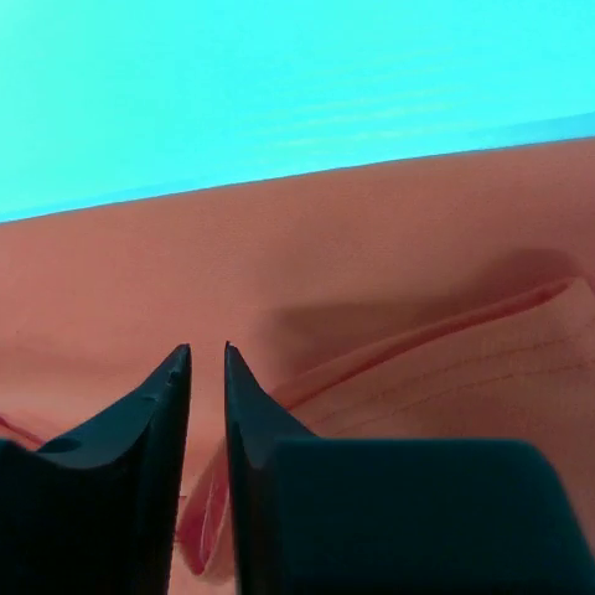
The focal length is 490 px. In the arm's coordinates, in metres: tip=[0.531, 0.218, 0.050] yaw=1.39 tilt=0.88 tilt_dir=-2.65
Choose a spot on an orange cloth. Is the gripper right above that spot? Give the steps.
Orange cloth: pixel (206, 532)
Spot straight below the gripper: (206, 356)
Gap right in the picture ≈ 0.009 m
Gap up in the picture ≈ -0.052 m
Picture right, in the arm's axes = (cos(yaw), sin(yaw)) = (cos(1.39), sin(1.39)) = (0.180, 0.984)
Picture up, in the arm's axes = (-sin(yaw), cos(yaw)) = (-0.984, 0.180)
Move = gap right × picture right + gap up × picture up = 0.009 × (0.180, 0.984) + (-0.052) × (-0.984, 0.180) = (0.053, -0.001) m
Target = tip + move = (0.531, 0.218) + (0.053, -0.001) = (0.584, 0.217) m
Length of the move = √(0.053² + (-0.001)²) = 0.053 m
Lined up (within 0.02 m)? 0.053 ≥ 0.02, so no
